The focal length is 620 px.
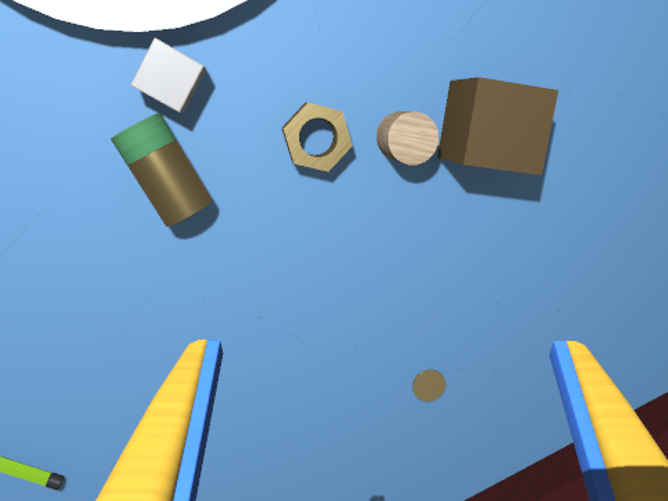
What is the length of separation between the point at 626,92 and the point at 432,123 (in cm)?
15.8

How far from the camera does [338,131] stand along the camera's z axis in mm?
387

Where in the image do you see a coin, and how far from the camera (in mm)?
(429, 386), 457 mm

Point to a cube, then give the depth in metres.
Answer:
(497, 124), 0.369 metres

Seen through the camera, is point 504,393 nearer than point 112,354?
No

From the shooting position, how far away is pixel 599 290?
463mm

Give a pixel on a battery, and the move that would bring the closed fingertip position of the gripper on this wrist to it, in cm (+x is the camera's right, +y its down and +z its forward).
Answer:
(162,169), offset (-11.0, -6.5, 24.9)

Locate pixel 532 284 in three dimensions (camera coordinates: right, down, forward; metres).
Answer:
(0.146, 0.025, 0.453)

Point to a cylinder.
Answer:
(408,137)

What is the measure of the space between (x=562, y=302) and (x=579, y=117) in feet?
0.446

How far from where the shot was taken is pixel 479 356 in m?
0.460

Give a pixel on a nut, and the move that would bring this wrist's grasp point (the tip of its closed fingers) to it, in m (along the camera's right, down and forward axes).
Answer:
(337, 142), offset (-0.008, -0.085, 0.273)

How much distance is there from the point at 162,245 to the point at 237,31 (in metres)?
0.144

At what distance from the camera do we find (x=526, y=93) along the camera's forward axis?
1.206 feet

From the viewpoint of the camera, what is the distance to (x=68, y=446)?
429 millimetres

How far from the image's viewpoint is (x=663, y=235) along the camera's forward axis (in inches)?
18.13

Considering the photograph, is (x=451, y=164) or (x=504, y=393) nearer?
(x=451, y=164)

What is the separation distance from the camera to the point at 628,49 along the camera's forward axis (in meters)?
0.424

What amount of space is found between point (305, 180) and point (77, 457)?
0.246 meters

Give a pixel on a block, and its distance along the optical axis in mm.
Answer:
(169, 75), 357 mm

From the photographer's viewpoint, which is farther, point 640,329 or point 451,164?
point 640,329

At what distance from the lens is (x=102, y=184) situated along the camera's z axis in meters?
0.394

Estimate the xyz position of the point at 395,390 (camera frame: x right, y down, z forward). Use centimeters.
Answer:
(4.6, 10.3, 45.6)
